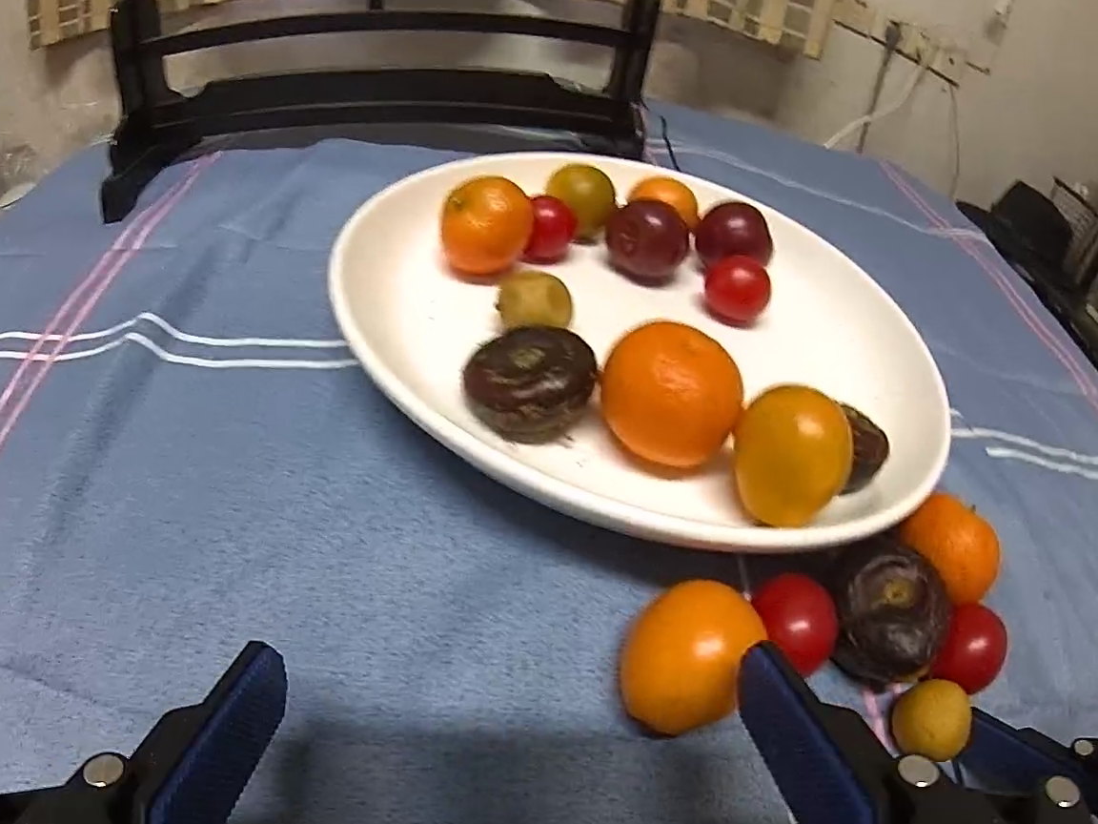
Operator: What's the grasp width for the orange fruit @ (669, 384)? Use millimetres. Tell me briefly.
Robot: The physical width of the orange fruit @ (669, 384) comes out to 42mm.
Operator: Taking depth into account, what's the distance between the white plate @ (833, 333) and the red tomato @ (796, 612)? Use millimetres. Tell me briefly.
Robot: The distance from the white plate @ (833, 333) to the red tomato @ (796, 612) is 177mm.
Operator: What's the depth of the red tomato @ (796, 612) in this frame? Use millimetres. Tell me briefly.
Robot: The distance from the camera to the red tomato @ (796, 612) is 138mm.
